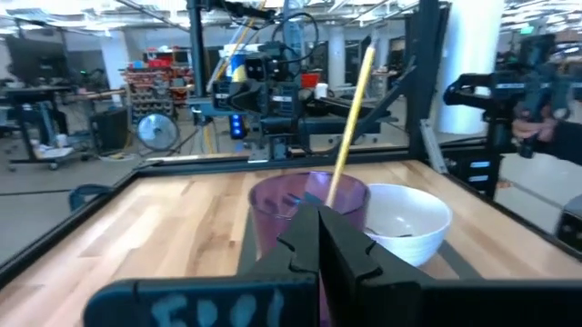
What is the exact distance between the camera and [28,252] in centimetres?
47.0

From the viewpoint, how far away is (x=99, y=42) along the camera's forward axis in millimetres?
4390

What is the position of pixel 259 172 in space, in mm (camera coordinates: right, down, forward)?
(-92, 15, 799)

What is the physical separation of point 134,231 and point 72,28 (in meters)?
4.960

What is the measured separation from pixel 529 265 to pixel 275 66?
1.710ft

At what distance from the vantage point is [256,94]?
1.791 feet

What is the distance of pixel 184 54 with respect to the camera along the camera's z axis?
169.51 inches

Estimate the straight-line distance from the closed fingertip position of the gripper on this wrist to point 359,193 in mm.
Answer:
152

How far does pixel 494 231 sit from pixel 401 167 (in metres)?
0.326

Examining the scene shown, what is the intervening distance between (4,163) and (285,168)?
435.8 cm

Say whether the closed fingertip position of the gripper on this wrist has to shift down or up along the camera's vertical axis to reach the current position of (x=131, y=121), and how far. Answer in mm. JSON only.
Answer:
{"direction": "up", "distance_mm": 656}

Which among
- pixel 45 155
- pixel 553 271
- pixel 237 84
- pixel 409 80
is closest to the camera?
pixel 553 271

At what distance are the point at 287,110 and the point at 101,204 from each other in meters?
0.470

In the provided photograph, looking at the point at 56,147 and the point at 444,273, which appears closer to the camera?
the point at 444,273

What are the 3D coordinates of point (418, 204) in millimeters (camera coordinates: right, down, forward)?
(193, 59, 452)

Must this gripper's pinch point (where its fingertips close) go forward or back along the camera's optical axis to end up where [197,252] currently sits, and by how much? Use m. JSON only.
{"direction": "forward", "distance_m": 0.355}

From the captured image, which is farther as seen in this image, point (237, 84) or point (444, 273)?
point (237, 84)

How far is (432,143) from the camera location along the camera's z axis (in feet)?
2.625

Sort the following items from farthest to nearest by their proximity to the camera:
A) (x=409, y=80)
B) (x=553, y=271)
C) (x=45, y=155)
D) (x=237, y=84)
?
(x=45, y=155) → (x=409, y=80) → (x=237, y=84) → (x=553, y=271)

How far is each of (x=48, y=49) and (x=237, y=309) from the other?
5305 mm

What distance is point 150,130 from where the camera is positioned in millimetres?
3556

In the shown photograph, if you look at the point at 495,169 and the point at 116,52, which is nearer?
the point at 495,169

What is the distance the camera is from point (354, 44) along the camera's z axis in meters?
3.805

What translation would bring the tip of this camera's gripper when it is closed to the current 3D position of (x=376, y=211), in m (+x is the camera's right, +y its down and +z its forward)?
(0.127, 0.055, 0.376)

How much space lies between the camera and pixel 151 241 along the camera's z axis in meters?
0.500

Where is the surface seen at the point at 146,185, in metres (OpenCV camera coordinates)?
(-0.369, 0.048, 0.737)

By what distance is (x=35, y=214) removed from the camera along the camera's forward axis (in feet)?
7.587
